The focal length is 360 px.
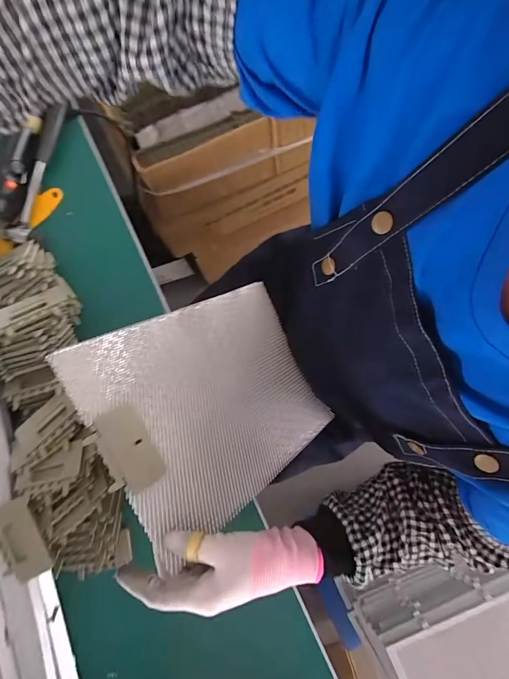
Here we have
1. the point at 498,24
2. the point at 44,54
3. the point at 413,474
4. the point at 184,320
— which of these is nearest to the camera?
the point at 498,24

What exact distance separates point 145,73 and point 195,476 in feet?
1.222

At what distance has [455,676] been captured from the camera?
2.102 ft

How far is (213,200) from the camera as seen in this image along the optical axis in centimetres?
73.2

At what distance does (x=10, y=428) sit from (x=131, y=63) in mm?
394

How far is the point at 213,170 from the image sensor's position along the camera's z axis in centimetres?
63.4

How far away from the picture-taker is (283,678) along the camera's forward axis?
50.8 cm

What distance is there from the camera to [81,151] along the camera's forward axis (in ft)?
1.627

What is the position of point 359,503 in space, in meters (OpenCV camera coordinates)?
(0.115, 0.181, 0.394)

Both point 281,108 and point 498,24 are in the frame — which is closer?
point 498,24

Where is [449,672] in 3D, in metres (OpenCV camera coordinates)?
(0.353, 0.602, 0.644)

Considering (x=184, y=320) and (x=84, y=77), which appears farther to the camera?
(x=184, y=320)

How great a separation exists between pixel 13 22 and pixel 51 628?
0.603 m

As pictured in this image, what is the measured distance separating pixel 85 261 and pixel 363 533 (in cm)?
54.1

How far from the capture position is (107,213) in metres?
0.563

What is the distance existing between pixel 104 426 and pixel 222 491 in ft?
0.486

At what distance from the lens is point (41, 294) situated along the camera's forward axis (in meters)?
0.436

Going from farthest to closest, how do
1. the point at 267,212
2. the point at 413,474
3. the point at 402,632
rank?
the point at 267,212 → the point at 402,632 → the point at 413,474

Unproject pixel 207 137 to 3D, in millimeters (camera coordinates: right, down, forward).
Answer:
(-87, -371, 655)

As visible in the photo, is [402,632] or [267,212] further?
[267,212]

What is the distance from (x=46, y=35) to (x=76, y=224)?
32.8cm

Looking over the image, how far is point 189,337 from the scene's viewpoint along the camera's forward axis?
1.549 feet

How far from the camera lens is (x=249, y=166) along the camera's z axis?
0.670 meters
